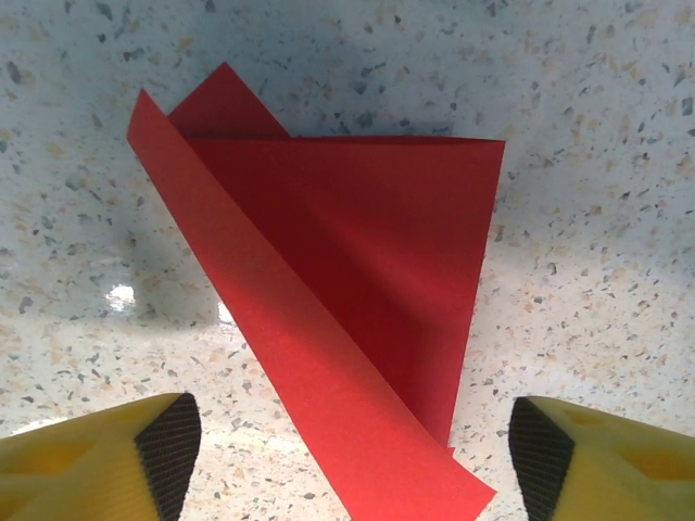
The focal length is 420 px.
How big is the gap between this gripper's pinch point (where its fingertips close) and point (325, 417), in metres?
0.03

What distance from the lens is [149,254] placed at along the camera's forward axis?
100 mm

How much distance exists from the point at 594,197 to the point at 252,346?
0.10m

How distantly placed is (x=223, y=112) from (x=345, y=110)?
0.03 metres

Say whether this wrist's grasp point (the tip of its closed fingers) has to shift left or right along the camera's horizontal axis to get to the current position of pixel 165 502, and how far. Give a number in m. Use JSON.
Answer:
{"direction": "left", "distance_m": 0.036}

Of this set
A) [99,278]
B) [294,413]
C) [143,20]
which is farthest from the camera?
[294,413]

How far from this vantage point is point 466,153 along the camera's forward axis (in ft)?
0.32

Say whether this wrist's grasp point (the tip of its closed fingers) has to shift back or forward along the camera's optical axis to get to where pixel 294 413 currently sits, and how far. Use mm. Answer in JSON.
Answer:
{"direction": "forward", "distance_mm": 31}

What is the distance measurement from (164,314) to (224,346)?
0.02m

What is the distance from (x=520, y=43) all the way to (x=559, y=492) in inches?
3.57

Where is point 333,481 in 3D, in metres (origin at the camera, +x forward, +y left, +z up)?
(0.140, 0.004, -0.074)

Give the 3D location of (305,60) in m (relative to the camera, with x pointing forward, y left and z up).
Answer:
(0.087, 0.009, 0.042)

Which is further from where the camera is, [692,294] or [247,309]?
[692,294]

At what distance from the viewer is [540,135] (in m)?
0.10

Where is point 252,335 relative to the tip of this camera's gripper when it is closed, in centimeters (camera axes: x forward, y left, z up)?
(1.5, 2.5, 1.5)

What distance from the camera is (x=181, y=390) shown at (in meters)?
0.12

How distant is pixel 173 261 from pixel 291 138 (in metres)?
0.04

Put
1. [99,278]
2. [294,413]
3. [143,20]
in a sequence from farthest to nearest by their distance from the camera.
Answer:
[294,413] > [99,278] > [143,20]

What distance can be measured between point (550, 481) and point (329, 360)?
0.179 feet

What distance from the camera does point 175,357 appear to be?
113 millimetres

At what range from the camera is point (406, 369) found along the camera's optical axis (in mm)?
120

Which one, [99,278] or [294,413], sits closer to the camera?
[99,278]

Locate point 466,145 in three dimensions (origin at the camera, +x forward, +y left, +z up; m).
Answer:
(0.097, -0.027, 0.026)

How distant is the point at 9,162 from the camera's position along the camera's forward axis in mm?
86

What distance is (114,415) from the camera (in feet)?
0.25

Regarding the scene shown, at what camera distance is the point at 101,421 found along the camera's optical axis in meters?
0.07

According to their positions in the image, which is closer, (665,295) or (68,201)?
(68,201)
